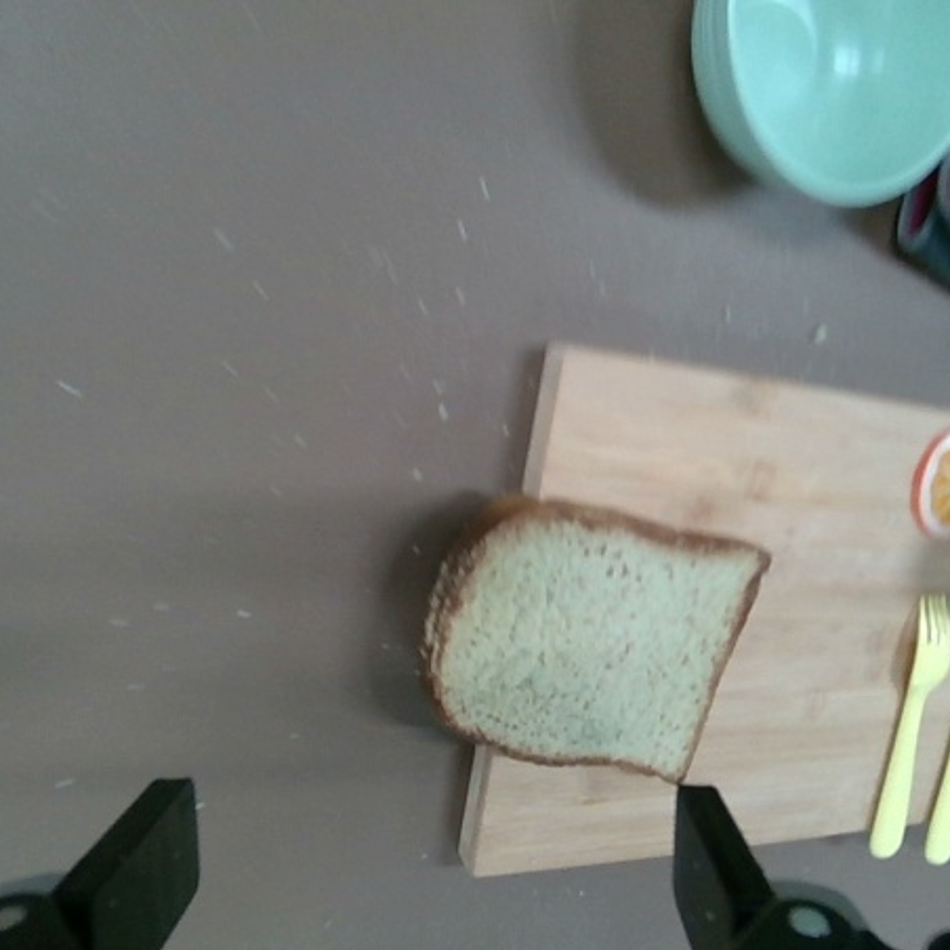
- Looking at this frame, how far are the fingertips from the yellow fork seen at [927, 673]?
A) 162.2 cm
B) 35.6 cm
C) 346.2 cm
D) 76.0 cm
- B
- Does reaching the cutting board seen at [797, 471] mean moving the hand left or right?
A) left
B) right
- B
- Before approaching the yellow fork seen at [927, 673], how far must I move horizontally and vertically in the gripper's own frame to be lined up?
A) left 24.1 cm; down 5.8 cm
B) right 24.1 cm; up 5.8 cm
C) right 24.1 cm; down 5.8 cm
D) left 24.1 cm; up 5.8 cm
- C
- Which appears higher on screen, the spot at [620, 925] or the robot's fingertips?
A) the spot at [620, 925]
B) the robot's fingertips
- B
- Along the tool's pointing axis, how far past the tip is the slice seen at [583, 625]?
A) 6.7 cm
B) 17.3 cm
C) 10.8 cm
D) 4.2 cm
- B
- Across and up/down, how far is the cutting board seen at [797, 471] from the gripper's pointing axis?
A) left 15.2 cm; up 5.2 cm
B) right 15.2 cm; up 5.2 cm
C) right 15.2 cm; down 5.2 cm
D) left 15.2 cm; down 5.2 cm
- B
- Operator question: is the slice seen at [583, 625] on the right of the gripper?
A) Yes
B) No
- A
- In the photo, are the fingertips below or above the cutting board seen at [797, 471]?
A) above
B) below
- B
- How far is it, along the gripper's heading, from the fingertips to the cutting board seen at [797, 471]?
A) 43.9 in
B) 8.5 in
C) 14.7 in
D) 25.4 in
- B
